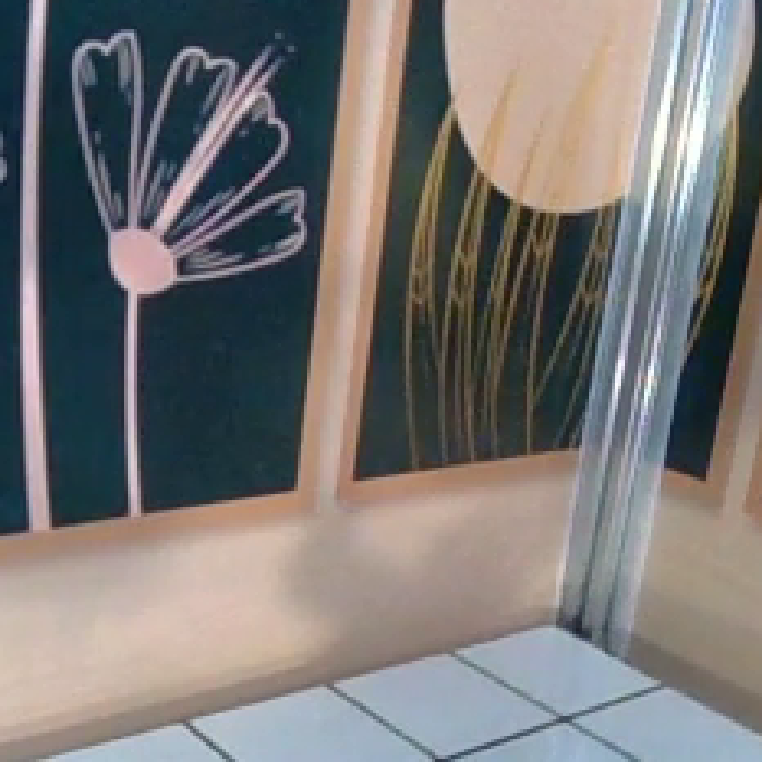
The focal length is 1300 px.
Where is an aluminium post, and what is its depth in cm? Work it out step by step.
Pixel: (688, 142)
Edge pixels: (637, 140), (721, 154)
Size in pixels = sqrt((721 - 637)**2 + (154 - 140)**2) = 85 px
True size ~ 5.4 cm
Depth = focal length * true size / size in pixels = 1300 * 5.4 / 85 = 82.6 cm
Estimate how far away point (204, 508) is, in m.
0.71
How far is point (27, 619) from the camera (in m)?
0.66
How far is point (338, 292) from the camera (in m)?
0.73
